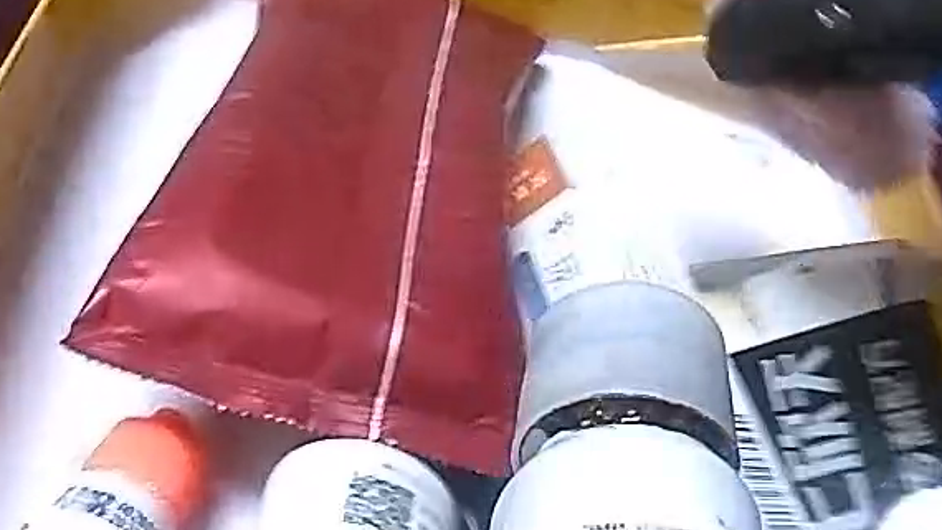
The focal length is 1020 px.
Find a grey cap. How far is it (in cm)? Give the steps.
Position in the image: (605, 342)
Endpoints: (525, 378), (726, 351)
Size in the image = sqrt((726 - 525)**2 + (378 - 351)**2) = 203 px
True size ~ 2.8 cm
Distance from the camera = focal length * true size / size in the image = 1020 * 2.8 / 203 = 14.1 cm
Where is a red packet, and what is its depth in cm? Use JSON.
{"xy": [311, 274], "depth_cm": 17.2}
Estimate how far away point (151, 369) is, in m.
0.153
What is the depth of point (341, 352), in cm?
16.7
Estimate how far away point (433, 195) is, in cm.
19.8
